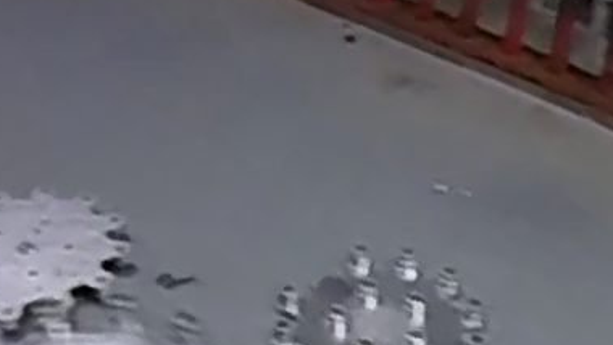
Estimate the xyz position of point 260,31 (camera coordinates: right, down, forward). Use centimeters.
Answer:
(-5.0, -15.3, 130.2)

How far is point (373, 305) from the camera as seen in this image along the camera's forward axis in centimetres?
85.6

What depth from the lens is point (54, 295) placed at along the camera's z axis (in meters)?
0.874

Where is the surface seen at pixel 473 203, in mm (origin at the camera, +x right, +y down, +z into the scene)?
(134, 25, 954)

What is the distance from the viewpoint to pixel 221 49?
1.334 metres

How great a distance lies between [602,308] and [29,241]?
43.1 centimetres

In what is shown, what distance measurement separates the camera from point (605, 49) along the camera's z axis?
1.056 m

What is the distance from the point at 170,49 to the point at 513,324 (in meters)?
0.666

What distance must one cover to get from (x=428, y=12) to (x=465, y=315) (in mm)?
390

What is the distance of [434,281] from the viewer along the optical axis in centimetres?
87.6

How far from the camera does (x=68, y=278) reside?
88.7cm

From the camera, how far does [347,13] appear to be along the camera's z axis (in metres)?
1.192

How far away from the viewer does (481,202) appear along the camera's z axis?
3.134 ft

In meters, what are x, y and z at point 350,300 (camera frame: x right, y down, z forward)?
(0.032, 0.093, 0.859)

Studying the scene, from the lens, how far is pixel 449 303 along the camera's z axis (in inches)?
33.79
